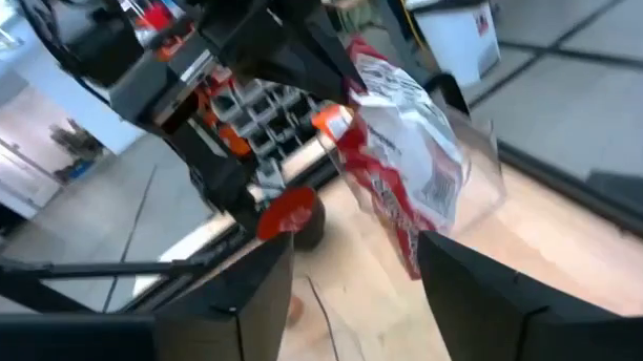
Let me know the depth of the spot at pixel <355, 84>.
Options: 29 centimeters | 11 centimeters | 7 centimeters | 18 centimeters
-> 18 centimeters
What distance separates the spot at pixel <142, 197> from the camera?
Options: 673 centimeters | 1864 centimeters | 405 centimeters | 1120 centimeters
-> 405 centimeters
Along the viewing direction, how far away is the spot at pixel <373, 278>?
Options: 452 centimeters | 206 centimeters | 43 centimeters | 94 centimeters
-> 43 centimeters
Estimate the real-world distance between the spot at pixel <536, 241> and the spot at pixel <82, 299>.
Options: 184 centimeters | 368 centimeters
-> 368 centimeters
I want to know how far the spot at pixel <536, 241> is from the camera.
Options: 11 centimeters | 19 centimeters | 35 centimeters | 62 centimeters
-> 35 centimeters
